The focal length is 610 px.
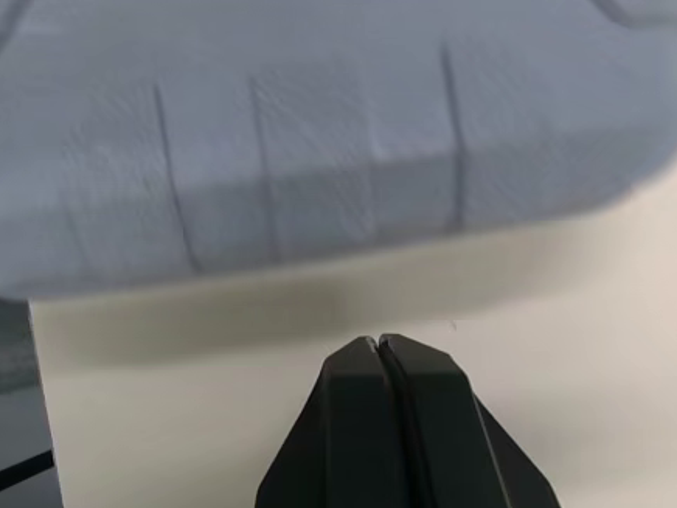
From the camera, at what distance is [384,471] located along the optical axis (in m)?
0.06

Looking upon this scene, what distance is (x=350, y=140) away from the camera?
0.231 feet

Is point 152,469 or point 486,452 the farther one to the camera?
point 152,469

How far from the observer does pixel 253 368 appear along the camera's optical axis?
11.4 cm

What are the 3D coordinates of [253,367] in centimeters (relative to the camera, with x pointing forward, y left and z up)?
(11.4, 1.6, -2.2)

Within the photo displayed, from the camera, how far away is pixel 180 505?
11.4 centimetres

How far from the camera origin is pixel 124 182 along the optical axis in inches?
2.65

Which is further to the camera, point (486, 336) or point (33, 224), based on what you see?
point (486, 336)

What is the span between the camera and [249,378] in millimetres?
114

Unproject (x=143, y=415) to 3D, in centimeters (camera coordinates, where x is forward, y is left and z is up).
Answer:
(11.4, 3.7, -3.1)

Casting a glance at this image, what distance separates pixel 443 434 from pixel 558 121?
1.50 inches

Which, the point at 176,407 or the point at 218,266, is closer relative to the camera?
the point at 218,266

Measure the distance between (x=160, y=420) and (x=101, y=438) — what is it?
1.2 centimetres

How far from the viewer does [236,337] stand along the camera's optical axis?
0.372 ft

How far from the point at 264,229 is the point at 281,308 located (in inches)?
1.69

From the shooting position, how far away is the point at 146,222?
69 mm

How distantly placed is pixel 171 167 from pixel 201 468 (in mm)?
69

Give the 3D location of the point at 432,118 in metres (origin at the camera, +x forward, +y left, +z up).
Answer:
(0.070, -0.011, 0.015)

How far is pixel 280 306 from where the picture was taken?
0.11 metres
